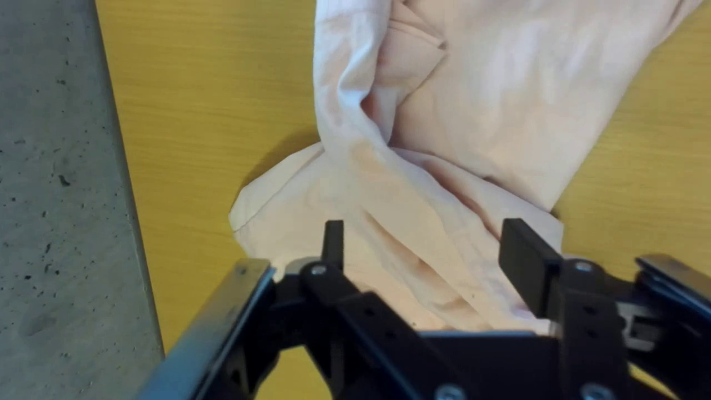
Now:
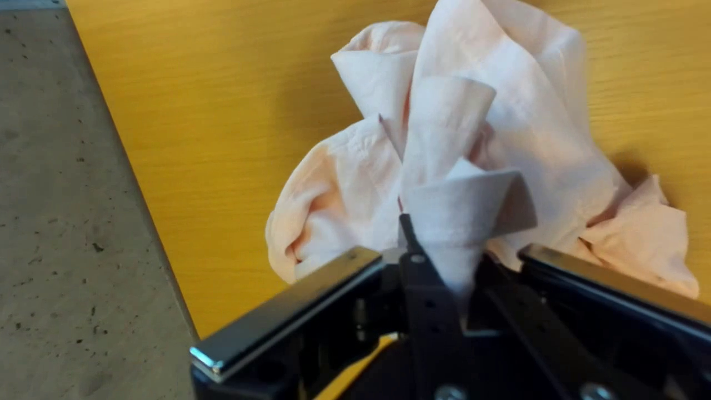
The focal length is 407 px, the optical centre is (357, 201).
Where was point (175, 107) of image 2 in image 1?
[177, 47]
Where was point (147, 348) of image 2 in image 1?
[98, 296]
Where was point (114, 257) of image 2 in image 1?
[79, 194]
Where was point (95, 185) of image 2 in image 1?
[73, 113]
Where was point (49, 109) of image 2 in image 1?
[36, 18]
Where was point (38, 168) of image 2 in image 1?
[13, 80]
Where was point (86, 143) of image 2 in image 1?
[71, 66]
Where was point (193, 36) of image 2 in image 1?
out of view
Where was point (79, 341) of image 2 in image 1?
[27, 277]
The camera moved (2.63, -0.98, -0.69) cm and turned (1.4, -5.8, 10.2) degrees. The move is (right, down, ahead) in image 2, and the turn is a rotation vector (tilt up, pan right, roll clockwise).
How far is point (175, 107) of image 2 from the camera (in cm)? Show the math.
Match in image 1: (177, 47)
Lens distortion: small
Corrected for the turn = (177, 47) rotated by (-1.4, 5.8, -10.2) degrees = (203, 93)
Parallax in x = 203 - 175 = 28 px
Pixels from centre = 203 - 357 = -154 px
Depth = (focal length * move right - pixels from centre * move ahead) / parallax = (407 * 2.63 - (-154) * (-0.69)) / 28 = (1070.41 - 106.26) / 28 = 964.15 / 28 = 34.4 cm
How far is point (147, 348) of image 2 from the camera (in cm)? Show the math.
Match in image 1: (98, 296)
Lens distortion: small
Corrected for the turn = (98, 296) rotated by (-1.4, 5.8, -10.2) degrees = (171, 340)
Parallax in x = 171 - 147 = 24 px
Pixels from centre = 171 - 357 = -186 px
Depth = (focal length * move right - pixels from centre * move ahead) / parallax = (407 * 2.63 - (-186) * (-0.69)) / 24 = (1070.41 - 128.34) / 24 = 942.07 / 24 = 39.3 cm
